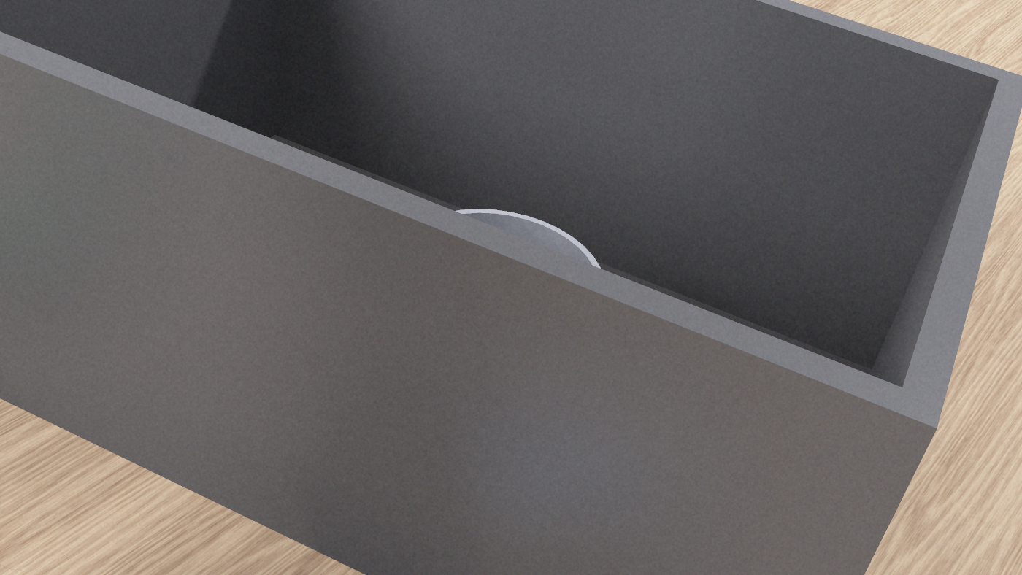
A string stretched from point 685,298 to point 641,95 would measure 114 millimeters.
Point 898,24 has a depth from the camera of 1013 millimeters.
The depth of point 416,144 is 694 millimeters.
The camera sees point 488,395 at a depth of 419 millimeters.
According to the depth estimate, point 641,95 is 621 millimeters from the camera.
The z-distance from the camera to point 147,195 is 438 millimeters.
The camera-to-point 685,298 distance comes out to 669 millimeters.
